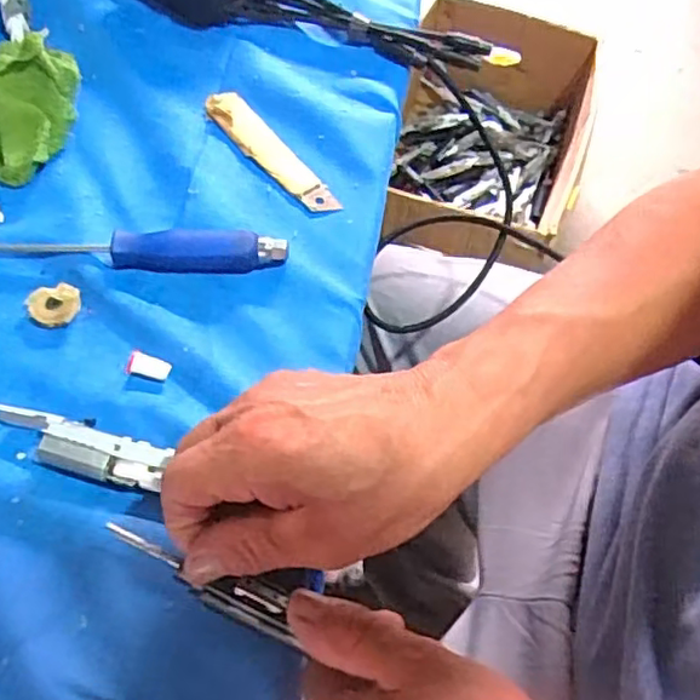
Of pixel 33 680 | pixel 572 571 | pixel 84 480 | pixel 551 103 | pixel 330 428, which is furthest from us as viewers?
pixel 551 103

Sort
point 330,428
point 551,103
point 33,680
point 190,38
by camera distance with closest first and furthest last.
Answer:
1. point 330,428
2. point 33,680
3. point 190,38
4. point 551,103

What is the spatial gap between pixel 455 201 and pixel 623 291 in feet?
2.809

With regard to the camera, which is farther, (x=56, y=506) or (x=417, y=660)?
(x=56, y=506)

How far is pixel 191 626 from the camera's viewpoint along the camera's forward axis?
0.313 meters

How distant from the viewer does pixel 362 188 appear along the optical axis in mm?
415

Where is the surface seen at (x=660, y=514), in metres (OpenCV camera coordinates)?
(0.155, 0.081, 0.362)

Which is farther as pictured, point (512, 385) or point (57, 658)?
point (57, 658)

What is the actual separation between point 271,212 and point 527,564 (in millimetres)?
251

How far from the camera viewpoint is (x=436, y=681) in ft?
0.909

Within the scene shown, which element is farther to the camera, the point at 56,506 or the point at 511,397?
the point at 56,506

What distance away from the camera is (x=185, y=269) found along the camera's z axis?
0.384m

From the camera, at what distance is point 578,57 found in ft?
3.660

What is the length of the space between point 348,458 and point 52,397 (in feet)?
0.557

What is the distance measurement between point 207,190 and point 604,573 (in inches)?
11.65

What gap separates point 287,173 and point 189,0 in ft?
0.517

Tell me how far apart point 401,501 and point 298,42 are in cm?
33.4

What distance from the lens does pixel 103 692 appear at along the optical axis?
0.988 feet

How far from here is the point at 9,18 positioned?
45.7 cm

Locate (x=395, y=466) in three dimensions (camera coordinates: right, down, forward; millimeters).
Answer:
(17, 41, 261)

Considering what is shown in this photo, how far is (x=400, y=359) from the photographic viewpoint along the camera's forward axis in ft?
1.797

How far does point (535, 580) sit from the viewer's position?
1.361 feet

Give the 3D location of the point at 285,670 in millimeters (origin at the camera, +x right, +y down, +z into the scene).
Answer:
(-26, 128, 307)
